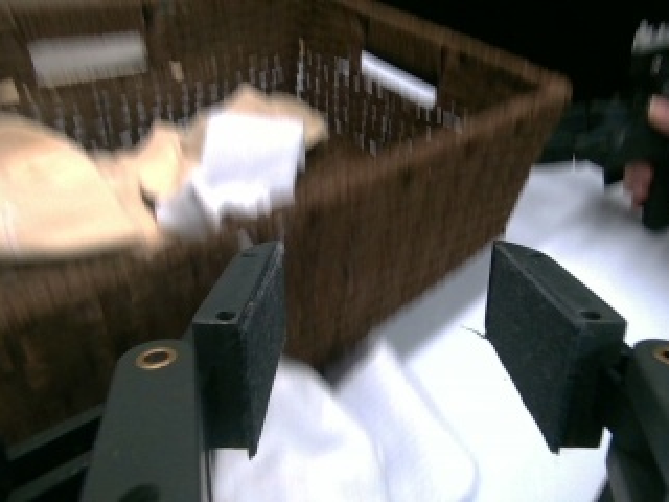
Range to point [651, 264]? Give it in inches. 14.2 inches
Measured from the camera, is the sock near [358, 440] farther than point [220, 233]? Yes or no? Yes
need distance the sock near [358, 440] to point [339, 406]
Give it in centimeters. 1.6 centimeters
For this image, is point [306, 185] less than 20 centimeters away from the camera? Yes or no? No
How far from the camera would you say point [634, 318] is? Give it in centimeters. 30.8 centimeters
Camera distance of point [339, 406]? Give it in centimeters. 20.4 centimeters
